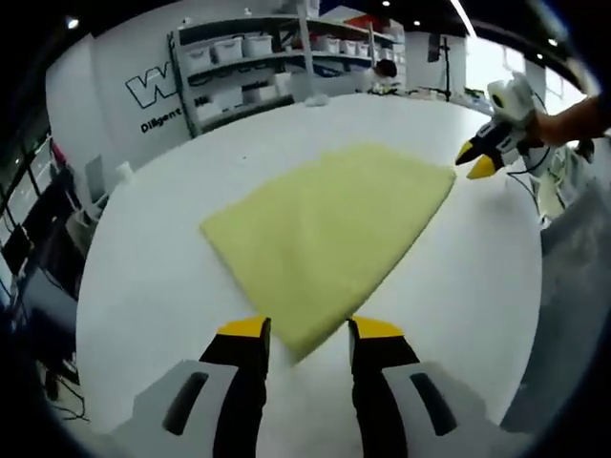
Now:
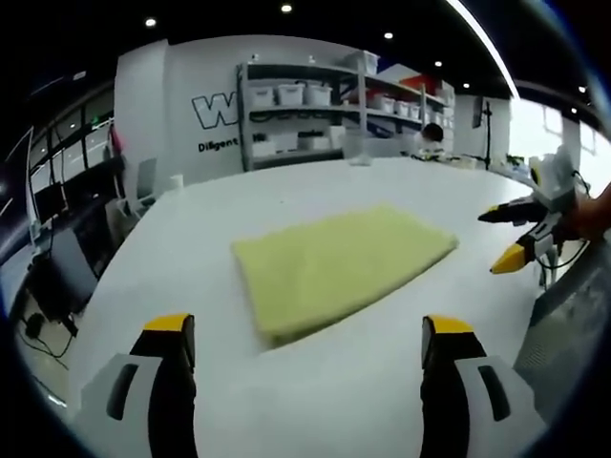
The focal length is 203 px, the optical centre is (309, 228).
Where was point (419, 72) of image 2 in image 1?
[365, 12]
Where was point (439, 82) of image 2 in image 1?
[387, 20]
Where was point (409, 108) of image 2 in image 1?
[356, 46]
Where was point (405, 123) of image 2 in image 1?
[353, 61]
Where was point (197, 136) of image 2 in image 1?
[137, 118]
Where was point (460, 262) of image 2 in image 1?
[464, 197]
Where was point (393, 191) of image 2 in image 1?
[364, 126]
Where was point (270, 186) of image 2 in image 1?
[226, 144]
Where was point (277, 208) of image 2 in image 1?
[241, 166]
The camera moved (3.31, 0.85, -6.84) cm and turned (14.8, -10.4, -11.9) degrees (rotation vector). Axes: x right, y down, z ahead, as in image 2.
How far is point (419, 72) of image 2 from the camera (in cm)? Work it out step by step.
Same point in image 1: (365, 12)
Lens distortion: too large to triangulate
Depth ≈ 314.9 cm
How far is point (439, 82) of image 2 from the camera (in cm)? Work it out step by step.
Same point in image 1: (387, 20)
Lens distortion: too large to triangulate
Depth ≈ 331.4 cm
